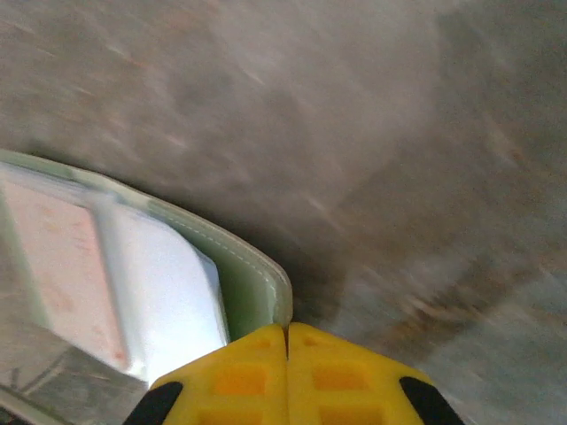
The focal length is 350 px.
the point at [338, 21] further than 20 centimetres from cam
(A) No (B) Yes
(A) No

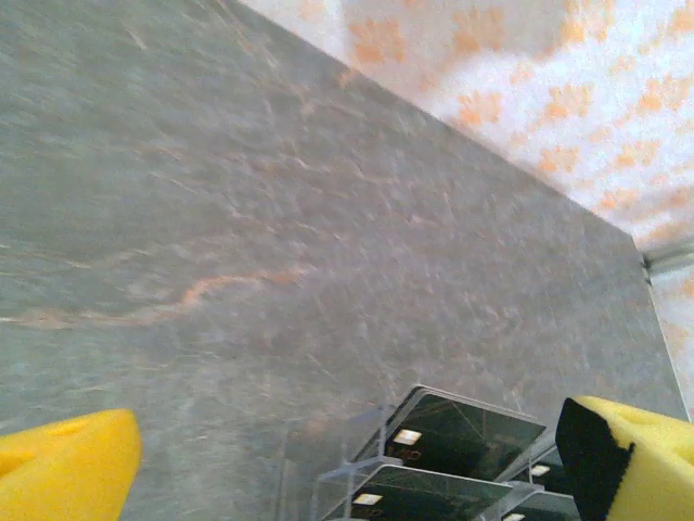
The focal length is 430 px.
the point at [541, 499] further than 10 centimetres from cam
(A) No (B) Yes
(B) Yes

